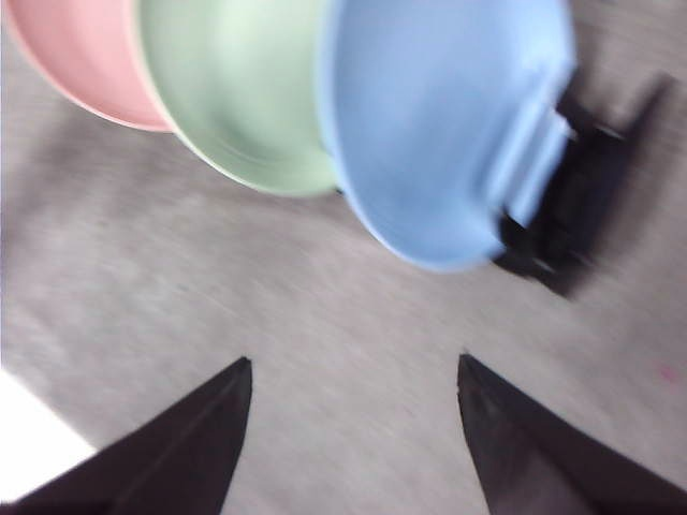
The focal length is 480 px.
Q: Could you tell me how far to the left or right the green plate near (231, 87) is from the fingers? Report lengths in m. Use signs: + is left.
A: +0.083
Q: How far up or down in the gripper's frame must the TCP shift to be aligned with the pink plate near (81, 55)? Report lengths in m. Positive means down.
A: -0.081
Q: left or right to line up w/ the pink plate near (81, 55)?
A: left
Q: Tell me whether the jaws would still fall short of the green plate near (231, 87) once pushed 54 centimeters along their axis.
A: no
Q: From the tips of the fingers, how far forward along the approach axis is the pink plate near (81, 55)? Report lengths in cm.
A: 30.5
